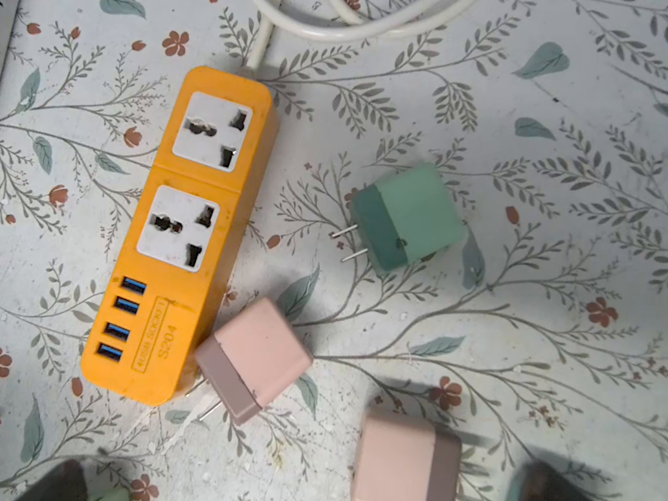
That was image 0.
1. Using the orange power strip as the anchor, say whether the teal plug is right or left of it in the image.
right
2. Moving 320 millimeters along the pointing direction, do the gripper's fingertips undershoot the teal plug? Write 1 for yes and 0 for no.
0
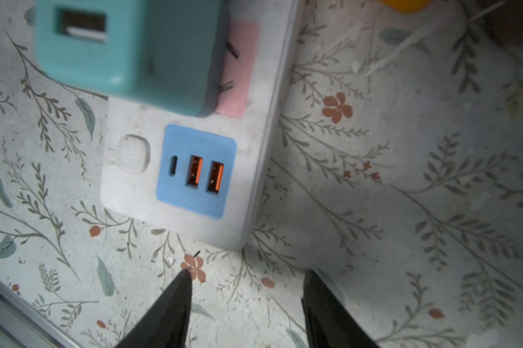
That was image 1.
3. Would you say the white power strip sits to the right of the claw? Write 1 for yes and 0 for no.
0
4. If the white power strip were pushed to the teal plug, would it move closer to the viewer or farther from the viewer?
closer
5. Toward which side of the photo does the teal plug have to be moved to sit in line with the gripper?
right
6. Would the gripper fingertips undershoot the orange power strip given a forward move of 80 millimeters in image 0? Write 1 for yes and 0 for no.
1
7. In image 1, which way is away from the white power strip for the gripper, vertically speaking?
down
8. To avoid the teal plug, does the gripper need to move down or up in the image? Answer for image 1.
down
